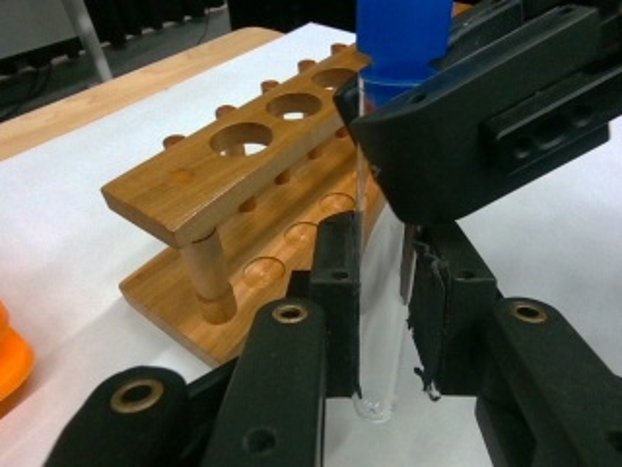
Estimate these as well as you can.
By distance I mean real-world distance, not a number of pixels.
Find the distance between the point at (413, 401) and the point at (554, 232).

They're about 13.6 centimeters apart.

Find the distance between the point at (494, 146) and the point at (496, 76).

They're about 1.1 centimeters apart.

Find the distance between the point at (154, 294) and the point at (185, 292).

They're about 1.4 centimeters apart.

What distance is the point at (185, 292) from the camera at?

Its depth is about 19.5 centimeters.

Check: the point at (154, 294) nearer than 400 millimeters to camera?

yes

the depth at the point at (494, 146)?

About 6.8 centimeters from the camera.

